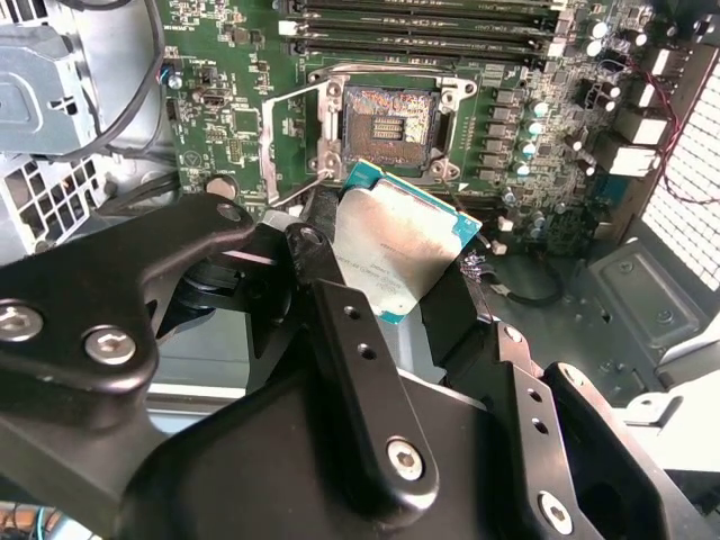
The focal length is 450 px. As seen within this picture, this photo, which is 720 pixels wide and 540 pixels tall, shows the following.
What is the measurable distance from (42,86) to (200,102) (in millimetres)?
96

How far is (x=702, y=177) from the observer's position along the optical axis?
0.762 feet

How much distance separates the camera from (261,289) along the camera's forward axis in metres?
0.11

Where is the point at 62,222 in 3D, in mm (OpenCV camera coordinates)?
(-191, -29, 284)

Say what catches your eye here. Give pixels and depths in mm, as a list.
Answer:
- cpu (399, 239): 131 mm

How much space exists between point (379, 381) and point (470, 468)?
0.83 inches

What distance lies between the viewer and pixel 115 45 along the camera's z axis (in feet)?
0.89

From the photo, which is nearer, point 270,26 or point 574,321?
point 270,26

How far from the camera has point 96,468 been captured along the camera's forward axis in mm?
56

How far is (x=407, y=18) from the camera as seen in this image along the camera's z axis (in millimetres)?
249

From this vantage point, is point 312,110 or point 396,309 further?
point 312,110

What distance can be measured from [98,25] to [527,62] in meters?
0.26

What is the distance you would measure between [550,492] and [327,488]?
3.5cm

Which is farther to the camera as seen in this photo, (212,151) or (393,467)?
(212,151)

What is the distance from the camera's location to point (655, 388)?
21.6 centimetres

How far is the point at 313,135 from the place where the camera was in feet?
0.96

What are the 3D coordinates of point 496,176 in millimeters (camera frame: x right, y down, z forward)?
(95, -63, 305)

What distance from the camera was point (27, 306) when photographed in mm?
63
